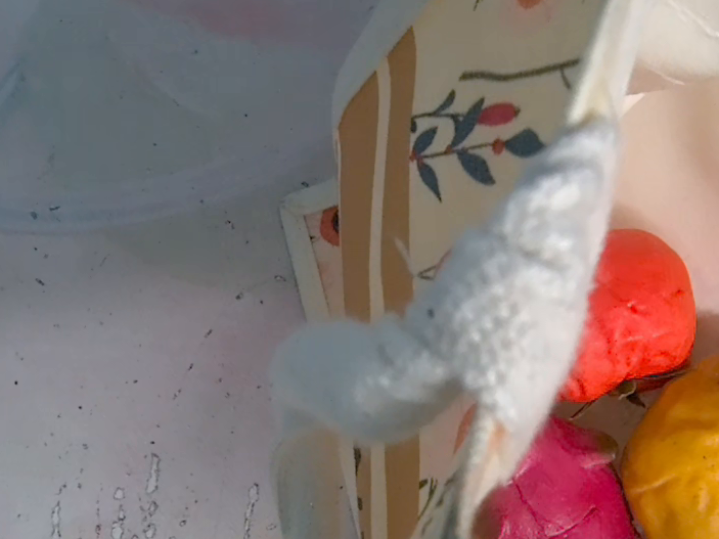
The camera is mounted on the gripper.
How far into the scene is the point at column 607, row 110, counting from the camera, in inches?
3.2 inches.

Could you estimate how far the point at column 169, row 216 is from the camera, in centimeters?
36.2 centimeters.

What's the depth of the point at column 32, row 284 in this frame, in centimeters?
34.4 centimeters.

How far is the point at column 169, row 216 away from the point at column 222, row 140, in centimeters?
4.5 centimeters.

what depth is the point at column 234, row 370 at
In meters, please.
0.345 meters.

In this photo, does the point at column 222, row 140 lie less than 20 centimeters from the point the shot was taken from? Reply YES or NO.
NO.

